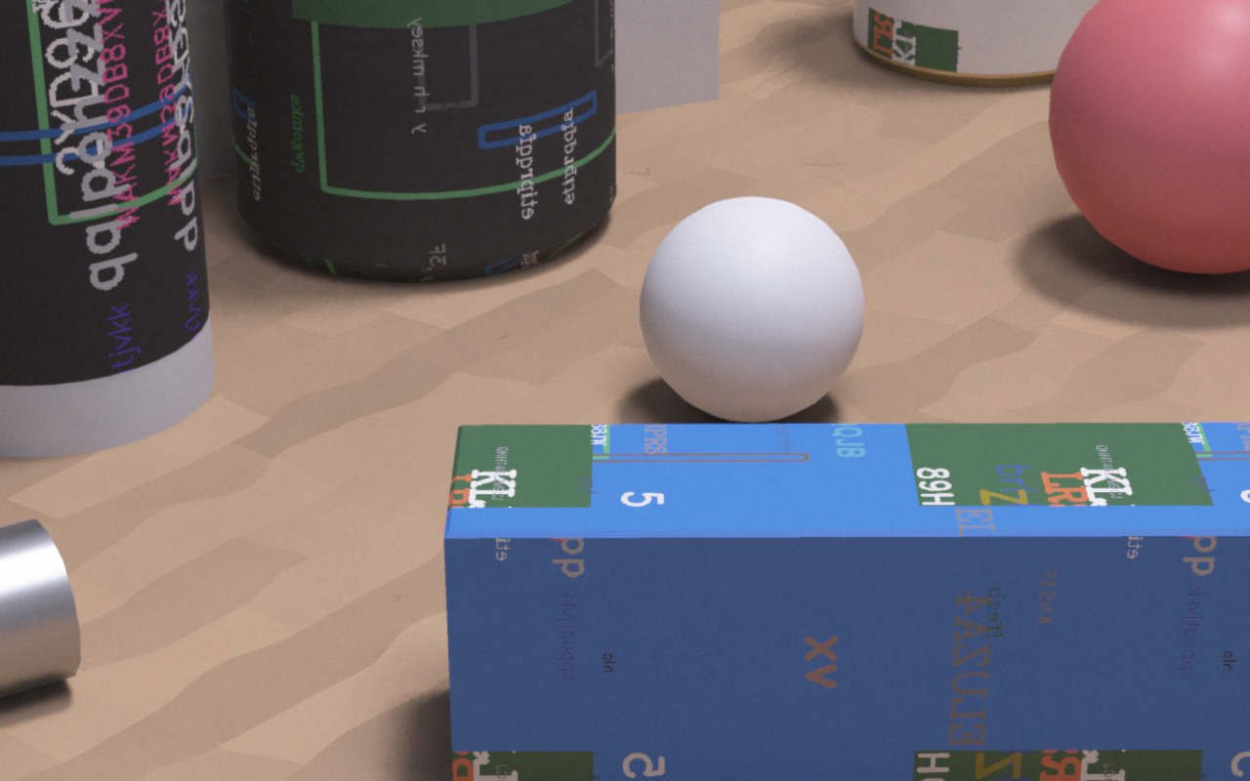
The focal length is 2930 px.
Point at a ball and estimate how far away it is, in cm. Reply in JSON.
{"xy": [752, 308], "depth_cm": 53.7}
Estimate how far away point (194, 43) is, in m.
0.665
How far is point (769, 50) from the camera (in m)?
0.755
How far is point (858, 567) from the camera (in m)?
0.428
